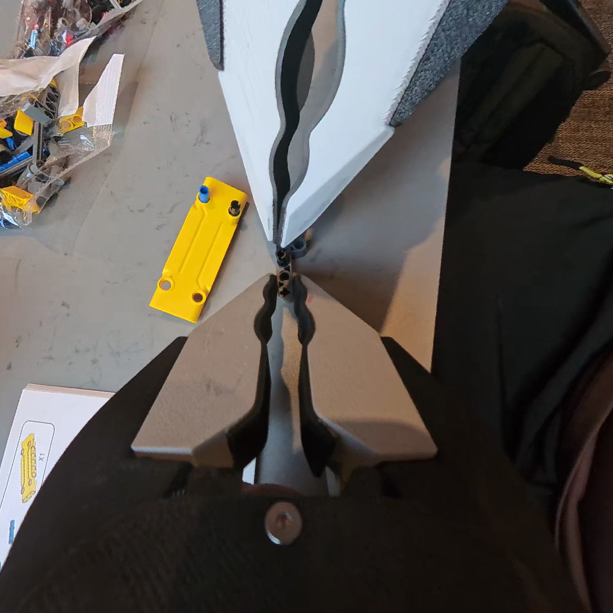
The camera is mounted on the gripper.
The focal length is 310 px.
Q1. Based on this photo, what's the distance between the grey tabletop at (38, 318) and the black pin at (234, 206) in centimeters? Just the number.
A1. 12.6

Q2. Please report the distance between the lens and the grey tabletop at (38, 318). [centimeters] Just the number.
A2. 16.0

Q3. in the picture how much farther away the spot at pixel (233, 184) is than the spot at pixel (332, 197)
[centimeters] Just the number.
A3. 5.3

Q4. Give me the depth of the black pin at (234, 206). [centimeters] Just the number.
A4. 15.0

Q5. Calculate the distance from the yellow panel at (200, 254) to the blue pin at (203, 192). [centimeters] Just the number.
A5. 3.1

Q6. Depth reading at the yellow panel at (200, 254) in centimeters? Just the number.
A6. 15.0

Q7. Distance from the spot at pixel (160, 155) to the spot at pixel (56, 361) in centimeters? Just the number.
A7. 13.1

